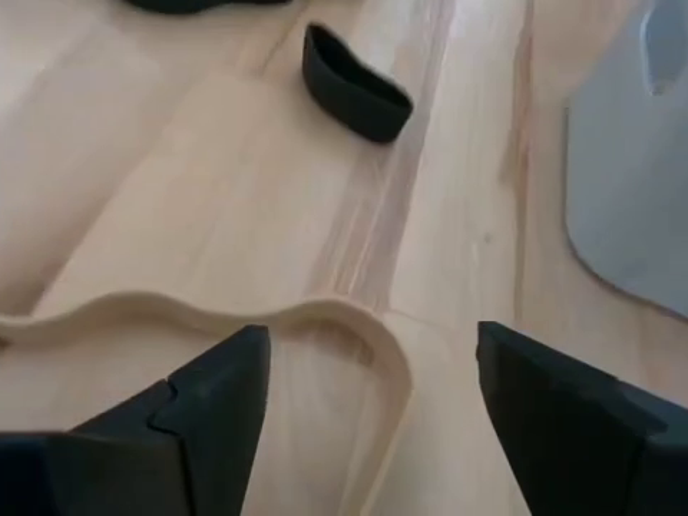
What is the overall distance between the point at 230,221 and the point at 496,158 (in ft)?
0.387

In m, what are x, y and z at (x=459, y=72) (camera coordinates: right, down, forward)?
(0.055, -0.090, 0.226)

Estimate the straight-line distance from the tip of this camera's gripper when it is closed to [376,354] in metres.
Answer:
0.034

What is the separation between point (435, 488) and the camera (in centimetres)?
12.7

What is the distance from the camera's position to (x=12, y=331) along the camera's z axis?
0.385 feet

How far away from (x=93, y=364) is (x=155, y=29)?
0.140m

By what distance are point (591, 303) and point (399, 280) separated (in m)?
0.076

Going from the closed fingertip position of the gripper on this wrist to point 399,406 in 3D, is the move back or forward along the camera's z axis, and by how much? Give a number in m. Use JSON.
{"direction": "forward", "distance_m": 0.026}

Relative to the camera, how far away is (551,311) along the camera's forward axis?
0.549 feet

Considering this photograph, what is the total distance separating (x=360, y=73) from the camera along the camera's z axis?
0.600ft

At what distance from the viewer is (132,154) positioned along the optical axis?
0.154m

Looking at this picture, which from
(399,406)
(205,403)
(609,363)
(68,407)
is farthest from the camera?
(609,363)

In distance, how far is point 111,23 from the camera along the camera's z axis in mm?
182

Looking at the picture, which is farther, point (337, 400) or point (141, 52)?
point (141, 52)

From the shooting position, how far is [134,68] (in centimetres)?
17.4

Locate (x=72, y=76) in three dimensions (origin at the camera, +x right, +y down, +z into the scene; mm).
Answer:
(-99, -66, 164)

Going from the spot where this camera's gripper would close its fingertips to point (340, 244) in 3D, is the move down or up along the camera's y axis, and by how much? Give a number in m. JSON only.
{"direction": "up", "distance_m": 0.024}

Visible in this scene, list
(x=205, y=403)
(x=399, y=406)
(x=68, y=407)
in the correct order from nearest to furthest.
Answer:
1. (x=205, y=403)
2. (x=68, y=407)
3. (x=399, y=406)

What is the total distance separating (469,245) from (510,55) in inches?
5.18

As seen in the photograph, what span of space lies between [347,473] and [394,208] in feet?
0.302

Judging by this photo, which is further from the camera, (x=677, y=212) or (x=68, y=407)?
(x=677, y=212)

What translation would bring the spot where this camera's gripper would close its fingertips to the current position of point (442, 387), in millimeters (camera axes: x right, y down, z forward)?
(23, 20, 33)

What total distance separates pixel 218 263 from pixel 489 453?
9.8 centimetres

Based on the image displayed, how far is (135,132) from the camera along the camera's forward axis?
0.159 metres

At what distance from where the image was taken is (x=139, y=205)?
0.477ft

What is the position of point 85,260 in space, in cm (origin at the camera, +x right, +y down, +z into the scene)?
(-7.5, 0.1, 13.2)

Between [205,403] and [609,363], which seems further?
[609,363]
